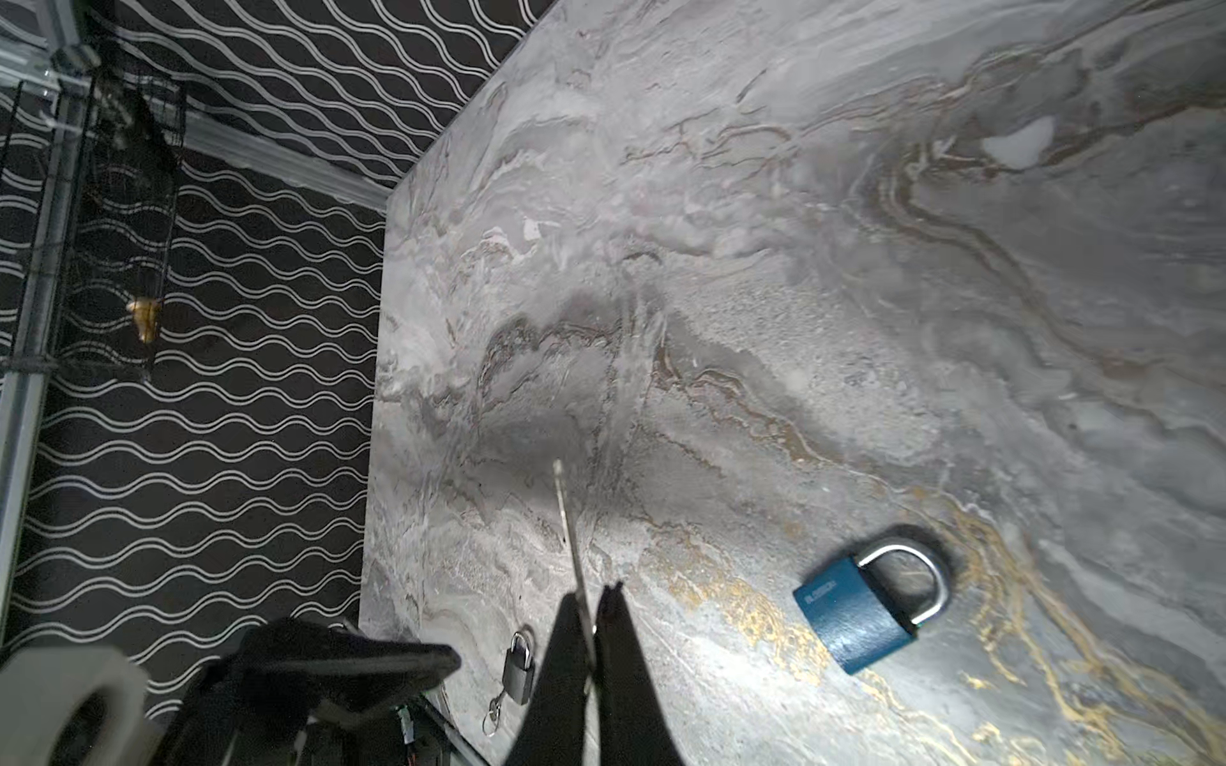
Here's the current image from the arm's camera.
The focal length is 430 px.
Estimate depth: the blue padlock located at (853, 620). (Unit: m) 0.192
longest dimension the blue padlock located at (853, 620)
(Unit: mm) 62
